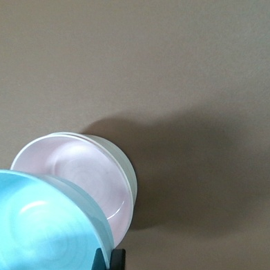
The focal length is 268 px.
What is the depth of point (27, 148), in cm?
23.3
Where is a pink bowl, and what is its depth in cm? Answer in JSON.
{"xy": [79, 176], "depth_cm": 25.6}
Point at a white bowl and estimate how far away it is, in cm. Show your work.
Position in the image: (123, 173)
Endpoints: (38, 138), (133, 208)
Size in pixels = √((133 - 38)² + (208 - 138)²) = 118 px
Physical size ≈ 10.3 cm
Distance from the camera = focal length · physical size / size in pixels = 268 · 10.3 / 118 = 23.4 cm
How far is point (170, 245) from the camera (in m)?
0.272
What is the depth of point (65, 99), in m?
0.270
